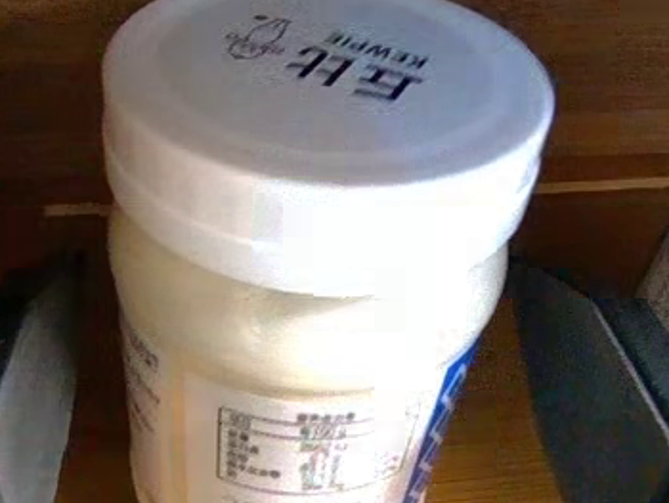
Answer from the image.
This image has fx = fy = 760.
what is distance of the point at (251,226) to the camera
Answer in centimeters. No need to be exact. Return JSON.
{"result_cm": 7}
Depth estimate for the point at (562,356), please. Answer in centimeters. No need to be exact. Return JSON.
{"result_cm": 10}
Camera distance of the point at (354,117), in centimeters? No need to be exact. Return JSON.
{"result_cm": 8}
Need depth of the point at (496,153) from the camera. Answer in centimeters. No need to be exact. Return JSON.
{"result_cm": 8}
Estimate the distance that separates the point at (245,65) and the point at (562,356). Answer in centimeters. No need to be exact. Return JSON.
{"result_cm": 5}
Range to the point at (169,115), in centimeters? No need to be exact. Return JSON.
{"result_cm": 8}
